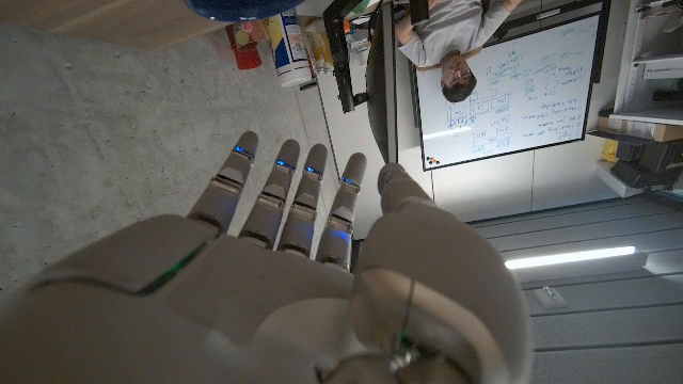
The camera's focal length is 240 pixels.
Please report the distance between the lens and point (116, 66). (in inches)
16.0 in
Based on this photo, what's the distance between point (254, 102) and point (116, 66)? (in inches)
19.4 in
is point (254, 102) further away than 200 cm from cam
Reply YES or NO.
NO
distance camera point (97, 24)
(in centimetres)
32.8 cm
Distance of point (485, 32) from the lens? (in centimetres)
138.0 cm
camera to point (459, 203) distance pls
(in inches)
91.3 in
